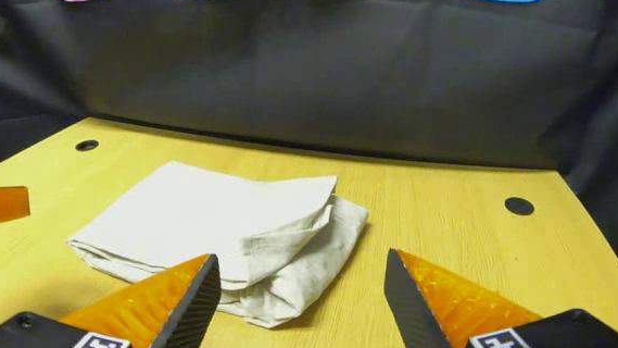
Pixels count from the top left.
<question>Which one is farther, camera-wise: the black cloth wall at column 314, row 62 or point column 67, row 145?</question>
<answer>point column 67, row 145</answer>
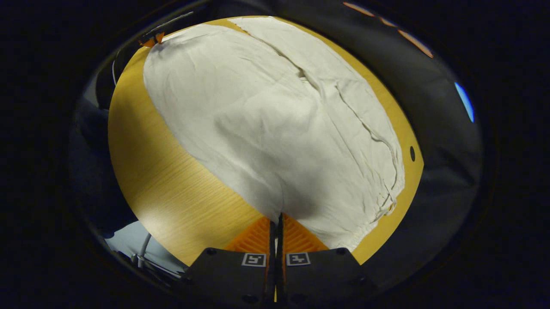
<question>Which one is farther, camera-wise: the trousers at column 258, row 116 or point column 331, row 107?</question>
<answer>point column 331, row 107</answer>
